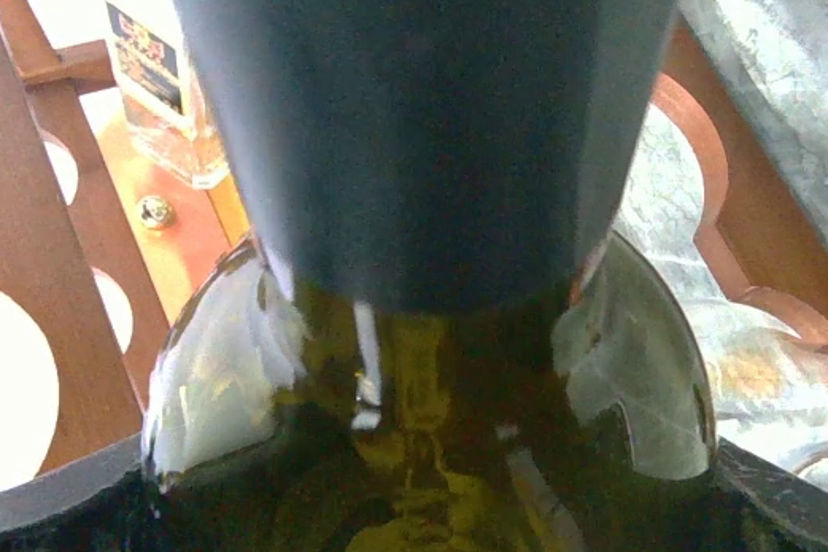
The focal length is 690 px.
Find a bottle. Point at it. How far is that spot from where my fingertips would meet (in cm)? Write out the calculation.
Where the fingertips would meet: pixel (454, 392), depth ≈ 14.9 cm
Bottle: pixel (431, 435), depth ≈ 7.8 cm
Ahead = object depth - fingertip depth = 7.8 - 14.9 = -7.1 cm
Right of the fingertips ≈ 0.0 cm
Down from the fingertips ≈ -0.3 cm
Distance = √(ahead² + right² + down²) = √((-7.1)² + 0.0² + (-0.3)²) = 7.1 cm
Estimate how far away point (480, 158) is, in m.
0.056
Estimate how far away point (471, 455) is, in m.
0.079
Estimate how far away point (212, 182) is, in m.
0.430
